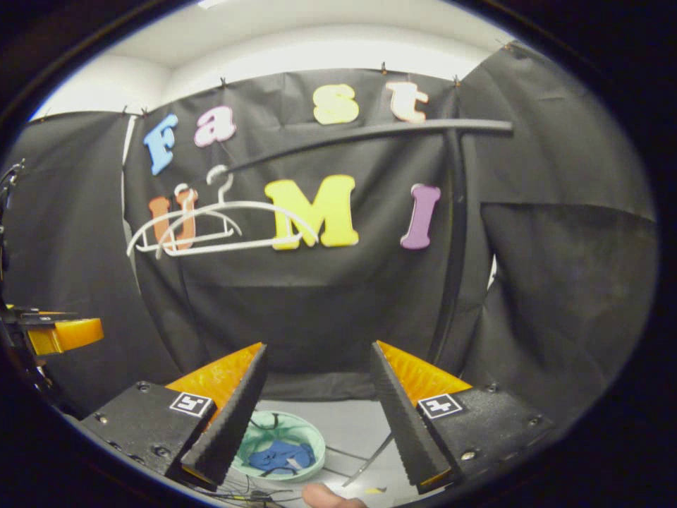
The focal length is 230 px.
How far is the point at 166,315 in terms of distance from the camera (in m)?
0.924

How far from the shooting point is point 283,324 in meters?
0.987

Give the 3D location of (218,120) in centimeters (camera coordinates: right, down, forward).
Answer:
(-50.8, -67.4, 71.6)

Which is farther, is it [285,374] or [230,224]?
[285,374]

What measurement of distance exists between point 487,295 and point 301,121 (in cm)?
119.5

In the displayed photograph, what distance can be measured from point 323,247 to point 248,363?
76.3cm

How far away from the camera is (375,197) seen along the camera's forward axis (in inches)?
33.80

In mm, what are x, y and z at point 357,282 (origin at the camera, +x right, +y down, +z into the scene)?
(83, 136, 939)

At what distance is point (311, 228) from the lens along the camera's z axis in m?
0.844

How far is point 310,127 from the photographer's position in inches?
31.13

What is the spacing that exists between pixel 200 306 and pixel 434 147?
1.371 m

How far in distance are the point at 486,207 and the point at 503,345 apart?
2.176ft

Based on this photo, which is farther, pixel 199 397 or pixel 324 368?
pixel 324 368

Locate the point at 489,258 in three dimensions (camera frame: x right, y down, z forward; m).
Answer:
(0.702, 0.019, 0.874)

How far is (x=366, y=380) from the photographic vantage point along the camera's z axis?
1.174 m

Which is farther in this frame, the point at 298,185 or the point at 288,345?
the point at 288,345

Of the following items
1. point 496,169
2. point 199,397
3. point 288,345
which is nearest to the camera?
point 199,397

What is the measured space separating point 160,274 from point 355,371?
1275 mm

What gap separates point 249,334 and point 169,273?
541 millimetres

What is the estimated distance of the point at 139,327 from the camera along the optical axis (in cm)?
71.0

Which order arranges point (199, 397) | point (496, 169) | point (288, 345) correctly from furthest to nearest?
point (288, 345) → point (496, 169) → point (199, 397)

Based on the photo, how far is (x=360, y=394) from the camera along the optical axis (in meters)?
1.135

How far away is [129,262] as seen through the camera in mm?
672
